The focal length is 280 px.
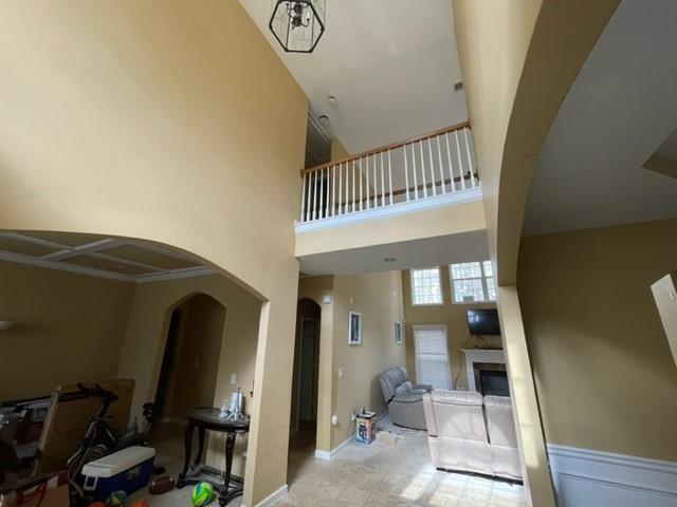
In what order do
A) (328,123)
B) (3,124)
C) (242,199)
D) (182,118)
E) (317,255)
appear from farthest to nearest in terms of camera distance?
(328,123) → (317,255) → (242,199) → (182,118) → (3,124)

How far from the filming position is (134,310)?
493 cm

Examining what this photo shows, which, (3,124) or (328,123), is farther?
(328,123)

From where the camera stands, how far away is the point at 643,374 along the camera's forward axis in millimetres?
2254

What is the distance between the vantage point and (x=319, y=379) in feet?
13.7

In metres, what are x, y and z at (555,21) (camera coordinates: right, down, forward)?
(0.41, -0.44, 0.53)

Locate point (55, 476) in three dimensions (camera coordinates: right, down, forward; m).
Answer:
(-2.41, 1.91, 2.39)

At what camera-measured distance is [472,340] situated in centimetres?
783

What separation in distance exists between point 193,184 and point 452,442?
4209 mm

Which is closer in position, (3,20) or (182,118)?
(3,20)

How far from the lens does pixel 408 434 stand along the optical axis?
498cm

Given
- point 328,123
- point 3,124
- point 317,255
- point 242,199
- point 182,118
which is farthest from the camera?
point 328,123

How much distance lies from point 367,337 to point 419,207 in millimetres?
3304

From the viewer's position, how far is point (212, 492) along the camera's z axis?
2783mm

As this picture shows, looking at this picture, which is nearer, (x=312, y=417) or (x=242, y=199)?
(x=242, y=199)

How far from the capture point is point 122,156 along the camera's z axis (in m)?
1.97

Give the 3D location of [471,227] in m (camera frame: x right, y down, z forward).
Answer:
(1.38, -0.27, 2.92)

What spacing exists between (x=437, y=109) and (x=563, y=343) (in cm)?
412

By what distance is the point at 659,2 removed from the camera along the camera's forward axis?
86 centimetres

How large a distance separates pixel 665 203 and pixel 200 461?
5.42 meters

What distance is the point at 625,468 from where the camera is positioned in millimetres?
2207

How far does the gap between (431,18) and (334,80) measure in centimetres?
152

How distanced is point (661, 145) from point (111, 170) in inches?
130
